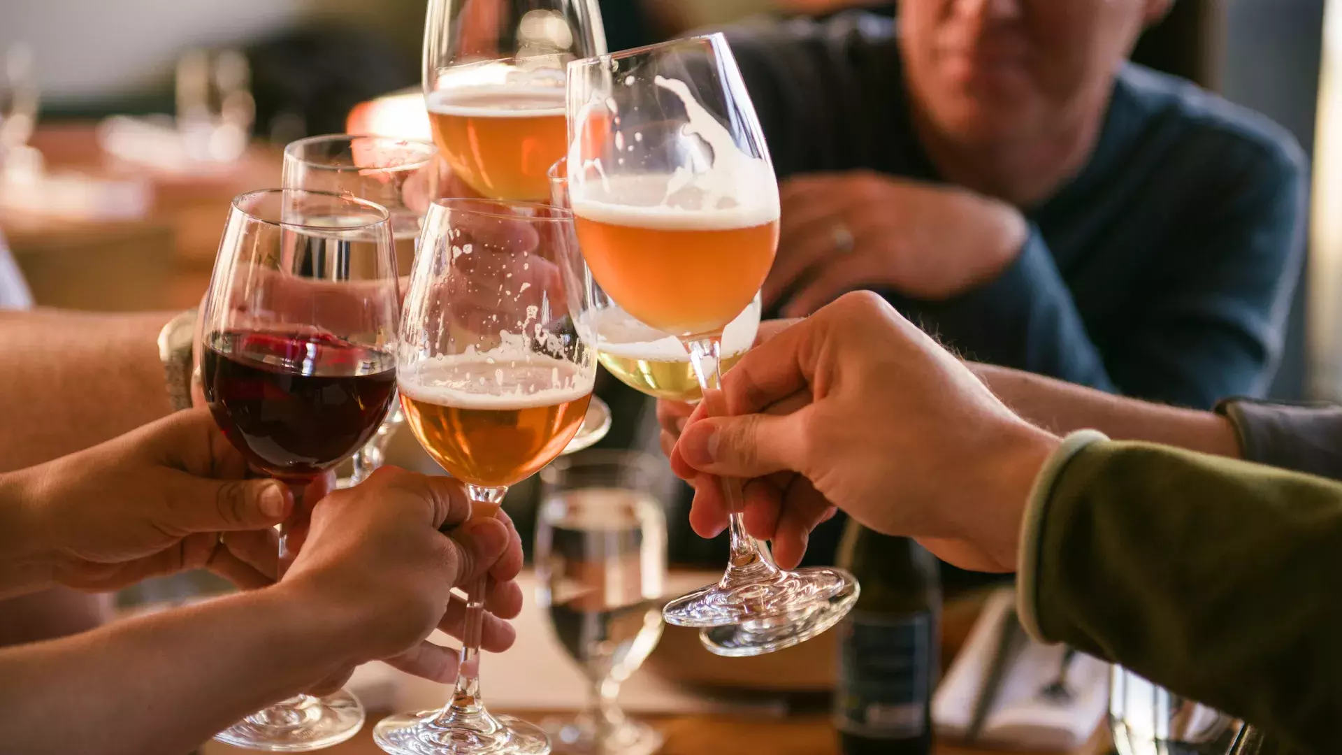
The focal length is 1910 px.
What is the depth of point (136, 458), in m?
0.76
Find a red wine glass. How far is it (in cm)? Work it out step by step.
Location: (302, 375)
Endpoints: (294, 750), (302, 193)
Apparent size = sqrt((302 - 294)^2 + (750 - 193)^2) = 557 px
Real size: about 20.6 cm
Distance = focal length * real size / apparent size = 1910 * 20.6 / 557 = 70.6 cm
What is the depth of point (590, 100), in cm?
70.7
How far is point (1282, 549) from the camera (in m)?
0.68
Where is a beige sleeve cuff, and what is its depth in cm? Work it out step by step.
Location: (1038, 524)
Endpoints: (1022, 623), (1067, 435)
Apparent size = sqrt((1067 - 1022)^2 + (623 - 435)^2) = 193 px
Real size: about 7.1 cm
Distance = focal length * real size / apparent size = 1910 * 7.1 / 193 = 70.3 cm
